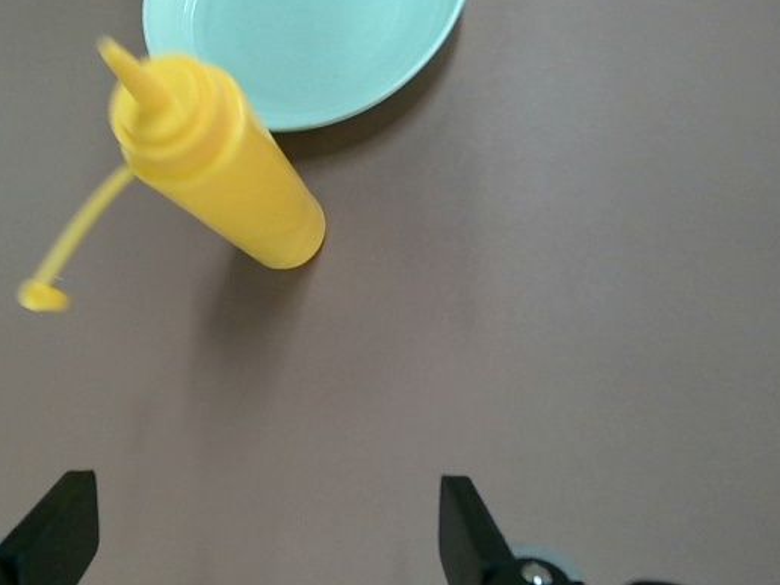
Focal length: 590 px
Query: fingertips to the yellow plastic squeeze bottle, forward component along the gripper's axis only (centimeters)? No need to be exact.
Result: About 4 centimetres along the axis.
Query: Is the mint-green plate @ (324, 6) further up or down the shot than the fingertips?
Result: The mint-green plate @ (324, 6) is further up in the shot.
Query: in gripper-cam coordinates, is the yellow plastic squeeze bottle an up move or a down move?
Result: I'd say up.
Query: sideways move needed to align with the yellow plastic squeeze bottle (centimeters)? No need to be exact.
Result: Roughly 3 centimetres to the left for the yellow plastic squeeze bottle.
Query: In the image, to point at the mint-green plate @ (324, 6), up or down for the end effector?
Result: In the picture, up.
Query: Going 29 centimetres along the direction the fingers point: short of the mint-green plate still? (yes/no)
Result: no
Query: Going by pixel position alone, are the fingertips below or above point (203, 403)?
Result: In the picture, the fingertips are below point (203, 403).
